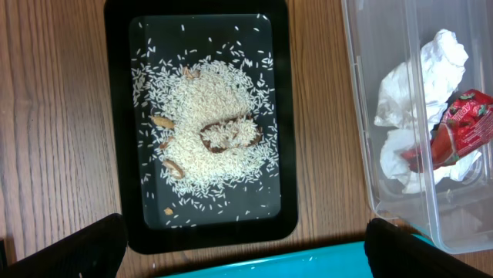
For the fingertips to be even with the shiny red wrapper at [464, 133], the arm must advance eight inches.
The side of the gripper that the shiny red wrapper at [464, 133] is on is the right.
